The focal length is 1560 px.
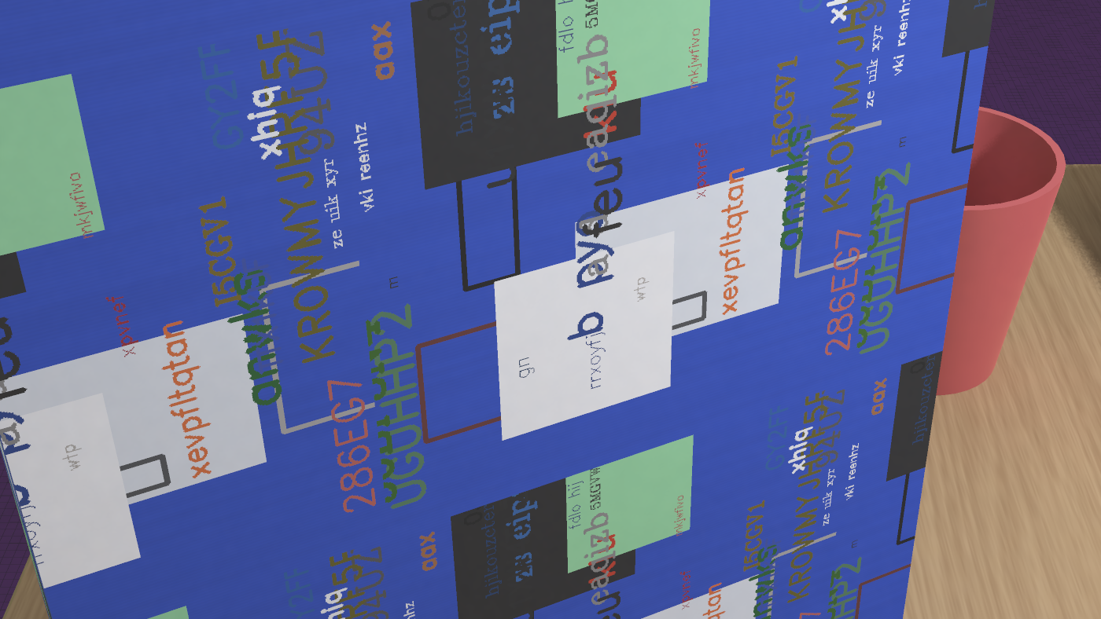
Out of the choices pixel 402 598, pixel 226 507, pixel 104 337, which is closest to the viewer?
pixel 104 337

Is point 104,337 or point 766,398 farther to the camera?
point 766,398

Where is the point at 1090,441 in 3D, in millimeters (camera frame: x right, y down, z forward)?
(196, 48, 566)

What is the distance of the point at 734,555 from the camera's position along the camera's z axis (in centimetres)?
34.2

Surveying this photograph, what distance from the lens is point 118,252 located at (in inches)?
9.35

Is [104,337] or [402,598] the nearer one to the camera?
[104,337]

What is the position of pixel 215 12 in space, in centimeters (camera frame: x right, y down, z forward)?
(-4.8, -4.3, 22.5)

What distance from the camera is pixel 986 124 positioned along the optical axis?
1.939 feet

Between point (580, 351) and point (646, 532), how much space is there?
0.054 m

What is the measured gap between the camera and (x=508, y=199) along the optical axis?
0.870 ft

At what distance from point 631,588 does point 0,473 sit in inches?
65.56

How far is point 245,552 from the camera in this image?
0.916 ft

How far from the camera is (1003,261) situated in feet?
1.803

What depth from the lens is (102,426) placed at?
252 millimetres

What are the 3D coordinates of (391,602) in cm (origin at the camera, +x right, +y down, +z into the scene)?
(-3.1, 5.7, 30.2)

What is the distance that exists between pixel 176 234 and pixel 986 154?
0.422m

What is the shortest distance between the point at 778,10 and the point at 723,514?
115mm

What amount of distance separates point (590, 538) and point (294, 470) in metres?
0.071

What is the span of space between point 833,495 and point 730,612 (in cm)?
3.5

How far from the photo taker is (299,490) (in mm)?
277

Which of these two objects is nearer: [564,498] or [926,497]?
[564,498]

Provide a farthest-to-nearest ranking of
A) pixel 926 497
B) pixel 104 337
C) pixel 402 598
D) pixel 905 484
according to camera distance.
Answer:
1. pixel 926 497
2. pixel 905 484
3. pixel 402 598
4. pixel 104 337

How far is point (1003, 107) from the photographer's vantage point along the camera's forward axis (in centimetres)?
256.4
